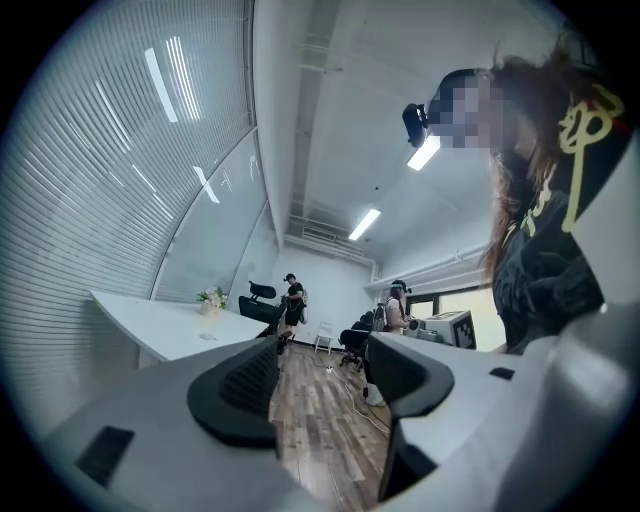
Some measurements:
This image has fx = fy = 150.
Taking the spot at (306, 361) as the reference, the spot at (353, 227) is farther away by 1.3m.
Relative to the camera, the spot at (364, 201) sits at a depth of 2.9m.
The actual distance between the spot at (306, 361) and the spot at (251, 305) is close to 1.8m.
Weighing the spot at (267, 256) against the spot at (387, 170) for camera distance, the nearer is the spot at (387, 170).
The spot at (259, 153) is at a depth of 1.3m.
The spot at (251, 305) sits 1.4m from the camera.
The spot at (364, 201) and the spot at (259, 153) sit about 2.2m from each other.
